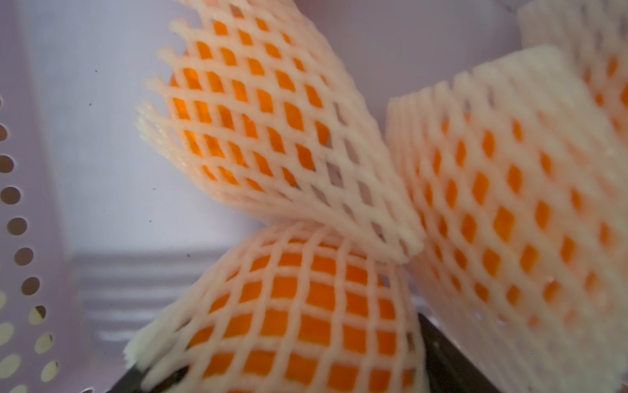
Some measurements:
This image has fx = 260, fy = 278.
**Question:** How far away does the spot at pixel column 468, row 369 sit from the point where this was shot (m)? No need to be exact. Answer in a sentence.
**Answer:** The depth of the spot at pixel column 468, row 369 is 0.07 metres.

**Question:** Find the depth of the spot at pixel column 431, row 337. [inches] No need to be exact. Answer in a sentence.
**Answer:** Measured from the camera, the spot at pixel column 431, row 337 is 3 inches away.

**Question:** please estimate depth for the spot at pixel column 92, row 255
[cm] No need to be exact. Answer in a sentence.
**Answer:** The camera is separated from the spot at pixel column 92, row 255 by 15 centimetres.

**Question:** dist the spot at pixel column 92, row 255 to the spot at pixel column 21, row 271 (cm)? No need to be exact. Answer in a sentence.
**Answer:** The direct distance between the spot at pixel column 92, row 255 and the spot at pixel column 21, row 271 works out to 3 centimetres.

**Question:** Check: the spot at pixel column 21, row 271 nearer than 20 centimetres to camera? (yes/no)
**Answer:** Yes.

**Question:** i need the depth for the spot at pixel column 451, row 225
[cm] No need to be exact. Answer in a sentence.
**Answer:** The spot at pixel column 451, row 225 sits 8 centimetres from the camera.

